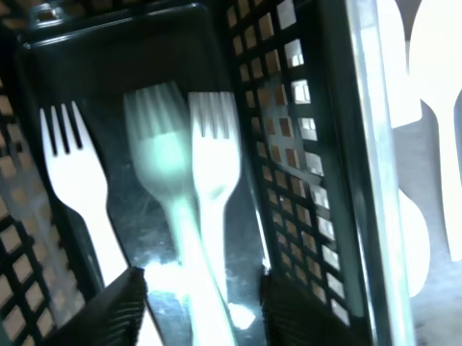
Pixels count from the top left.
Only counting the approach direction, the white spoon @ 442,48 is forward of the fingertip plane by 11.5 centimeters.
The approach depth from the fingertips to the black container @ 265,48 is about 5.6 centimeters.
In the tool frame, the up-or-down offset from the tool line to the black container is 6.3 centimeters up.
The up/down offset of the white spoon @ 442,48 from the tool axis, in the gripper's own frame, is 5.9 centimeters up.
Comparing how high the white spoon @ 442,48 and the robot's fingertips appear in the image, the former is higher.
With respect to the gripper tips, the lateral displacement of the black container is 2.5 centimeters to the right.
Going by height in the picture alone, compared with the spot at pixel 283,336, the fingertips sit higher.
